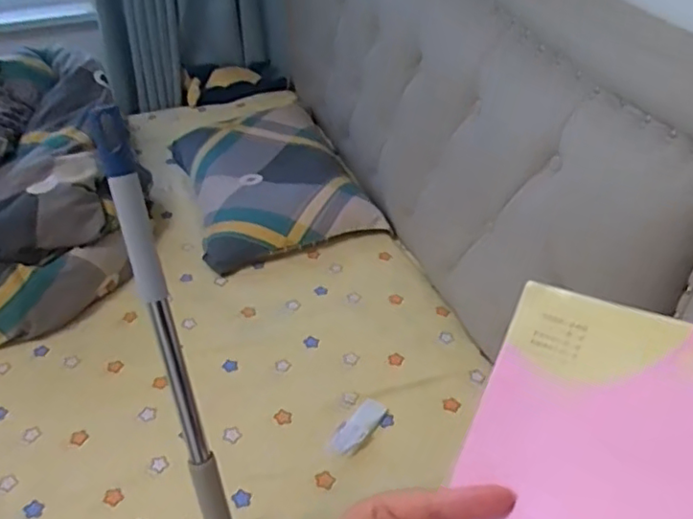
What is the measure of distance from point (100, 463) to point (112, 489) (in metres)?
0.061

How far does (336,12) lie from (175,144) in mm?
648

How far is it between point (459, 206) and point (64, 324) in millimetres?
801

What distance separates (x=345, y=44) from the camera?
1566mm

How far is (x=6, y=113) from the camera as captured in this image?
1351 mm

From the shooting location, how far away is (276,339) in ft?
4.263

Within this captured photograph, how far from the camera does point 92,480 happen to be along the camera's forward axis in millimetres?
1016

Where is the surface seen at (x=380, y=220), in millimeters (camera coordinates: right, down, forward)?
(80, -93, 1527)

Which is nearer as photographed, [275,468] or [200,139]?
[275,468]

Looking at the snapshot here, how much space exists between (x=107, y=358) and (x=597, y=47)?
0.990m

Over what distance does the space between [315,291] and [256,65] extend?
1328 millimetres

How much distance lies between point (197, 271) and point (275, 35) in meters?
1.242

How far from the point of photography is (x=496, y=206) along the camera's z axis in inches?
40.27

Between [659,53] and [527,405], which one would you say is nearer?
[527,405]

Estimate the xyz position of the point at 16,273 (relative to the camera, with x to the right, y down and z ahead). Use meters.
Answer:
(-0.595, 0.025, 1.127)

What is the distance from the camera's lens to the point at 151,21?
2.106 m

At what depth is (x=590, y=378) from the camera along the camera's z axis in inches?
13.60

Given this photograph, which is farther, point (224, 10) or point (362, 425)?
point (224, 10)

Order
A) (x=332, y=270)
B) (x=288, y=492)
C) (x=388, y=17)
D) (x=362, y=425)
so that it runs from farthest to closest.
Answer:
(x=332, y=270) → (x=388, y=17) → (x=362, y=425) → (x=288, y=492)

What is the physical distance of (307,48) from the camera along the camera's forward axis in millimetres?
1899

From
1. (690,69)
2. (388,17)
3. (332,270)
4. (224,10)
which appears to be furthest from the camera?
(224,10)

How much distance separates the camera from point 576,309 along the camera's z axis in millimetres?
358

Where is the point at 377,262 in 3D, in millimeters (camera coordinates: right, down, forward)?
(70, 8, 1456)
